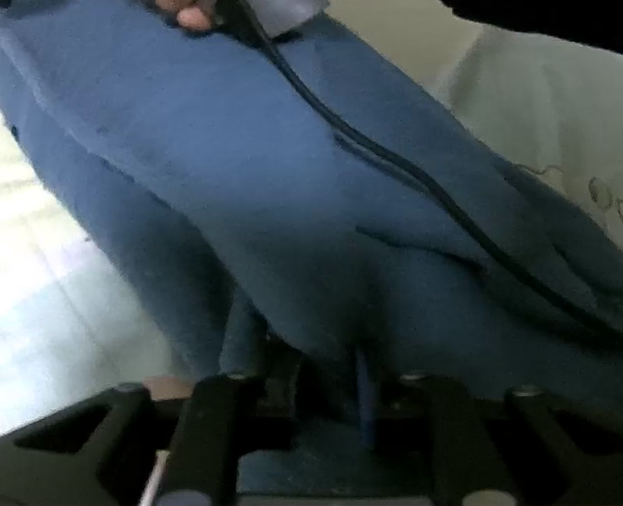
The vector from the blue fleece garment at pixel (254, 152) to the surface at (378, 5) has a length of 0.209 m.
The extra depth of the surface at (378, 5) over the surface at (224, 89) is 0.125 m.
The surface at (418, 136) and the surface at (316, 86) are 0.051 m apart.
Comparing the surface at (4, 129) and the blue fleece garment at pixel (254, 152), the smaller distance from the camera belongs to the blue fleece garment at pixel (254, 152).
